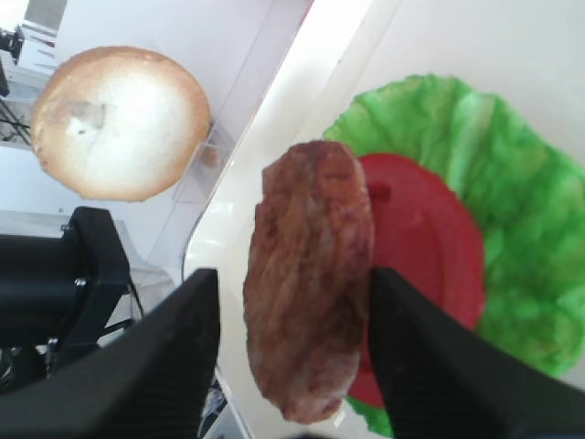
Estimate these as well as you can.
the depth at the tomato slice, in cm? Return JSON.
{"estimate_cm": 14.0}
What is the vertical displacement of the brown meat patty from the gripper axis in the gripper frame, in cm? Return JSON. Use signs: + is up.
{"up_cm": 0.5}
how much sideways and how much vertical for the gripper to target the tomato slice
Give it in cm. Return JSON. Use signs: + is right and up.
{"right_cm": 4.3, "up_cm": 0.7}
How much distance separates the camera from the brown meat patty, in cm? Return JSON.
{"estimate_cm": 12.0}
